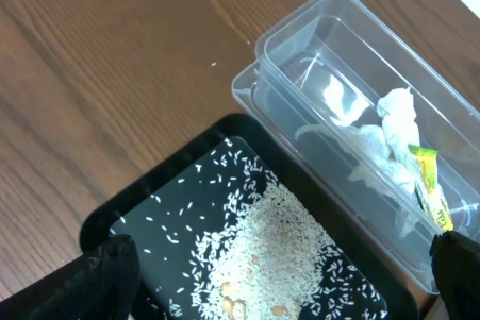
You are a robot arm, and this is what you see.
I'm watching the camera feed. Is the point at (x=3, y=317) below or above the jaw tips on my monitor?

below

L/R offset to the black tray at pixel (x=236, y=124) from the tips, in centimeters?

left by 5.1

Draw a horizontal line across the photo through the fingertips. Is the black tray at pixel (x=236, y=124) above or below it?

above

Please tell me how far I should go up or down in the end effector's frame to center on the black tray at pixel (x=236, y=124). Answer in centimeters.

down by 9.0

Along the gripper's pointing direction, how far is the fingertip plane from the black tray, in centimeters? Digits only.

27.1

